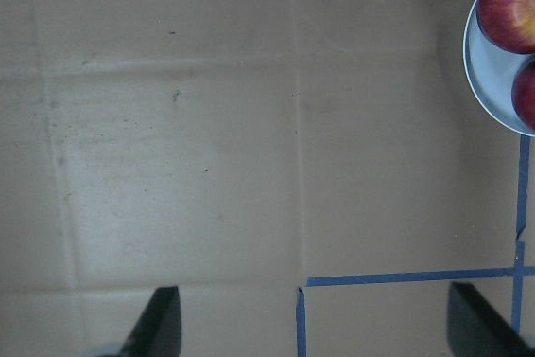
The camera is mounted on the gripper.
Which direction in the picture, right or left, would the apple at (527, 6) travel if it were pushed directly toward the gripper?
[a] right [b] left
Answer:
[b]
If air were blown at the apple from the outside inward toward the photo's middle, which way would the apple be pushed, left or right?
[a] right [b] left
Answer:
[b]
